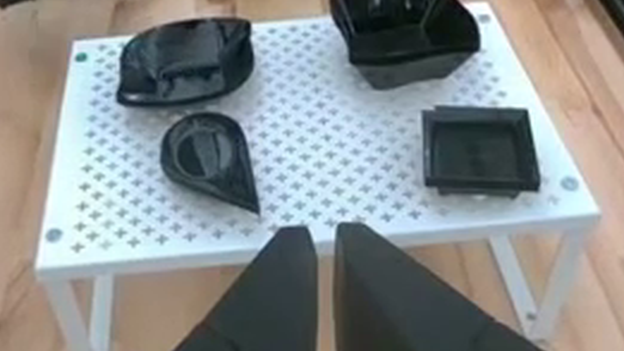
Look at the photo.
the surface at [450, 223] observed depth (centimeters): 44
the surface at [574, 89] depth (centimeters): 73
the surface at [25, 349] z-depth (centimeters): 54
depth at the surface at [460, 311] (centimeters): 8
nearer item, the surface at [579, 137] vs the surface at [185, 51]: surface at [185, 51]
